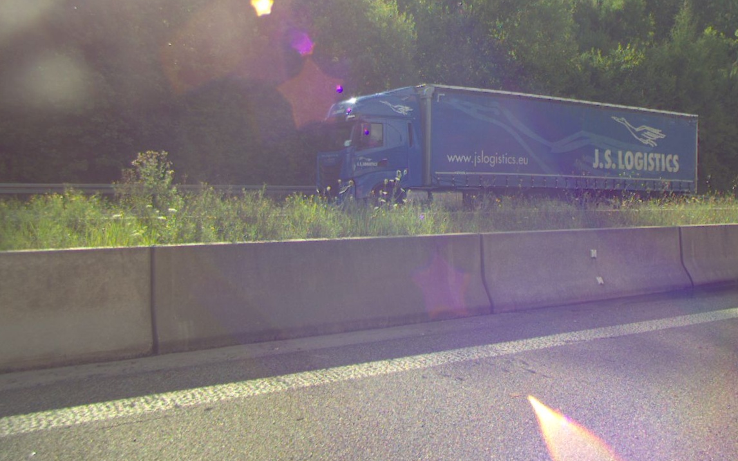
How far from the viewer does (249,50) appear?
27.3 m

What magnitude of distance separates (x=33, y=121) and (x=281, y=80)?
33.6 feet

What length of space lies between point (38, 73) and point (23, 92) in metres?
0.90

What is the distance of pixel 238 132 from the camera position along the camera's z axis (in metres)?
27.8

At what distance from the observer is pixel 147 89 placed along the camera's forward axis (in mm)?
28516

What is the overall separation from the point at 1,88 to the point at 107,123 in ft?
12.0

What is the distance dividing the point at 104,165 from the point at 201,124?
4.04m

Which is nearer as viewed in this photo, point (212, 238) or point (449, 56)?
point (212, 238)

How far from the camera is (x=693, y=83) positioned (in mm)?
43461

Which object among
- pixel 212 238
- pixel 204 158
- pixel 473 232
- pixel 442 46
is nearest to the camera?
pixel 212 238

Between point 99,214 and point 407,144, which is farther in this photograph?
point 407,144

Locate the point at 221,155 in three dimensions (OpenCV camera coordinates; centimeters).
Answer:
(-634, -313, 2739)

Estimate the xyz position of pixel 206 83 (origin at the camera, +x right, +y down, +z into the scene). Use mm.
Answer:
(-7152, -6262, 27869)

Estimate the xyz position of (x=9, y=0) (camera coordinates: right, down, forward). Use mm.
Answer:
(-12473, -7678, 21987)

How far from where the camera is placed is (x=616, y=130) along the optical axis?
23.9 metres

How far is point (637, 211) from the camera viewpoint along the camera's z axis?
9.44 metres

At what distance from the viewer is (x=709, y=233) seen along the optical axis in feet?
29.8

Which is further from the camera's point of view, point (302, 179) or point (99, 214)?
point (302, 179)

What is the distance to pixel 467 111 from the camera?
20.5 metres

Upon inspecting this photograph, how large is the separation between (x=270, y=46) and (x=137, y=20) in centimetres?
562

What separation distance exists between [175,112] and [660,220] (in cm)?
2308

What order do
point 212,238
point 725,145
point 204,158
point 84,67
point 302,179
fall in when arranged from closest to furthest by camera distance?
point 212,238, point 84,67, point 204,158, point 302,179, point 725,145

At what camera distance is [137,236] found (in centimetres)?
580
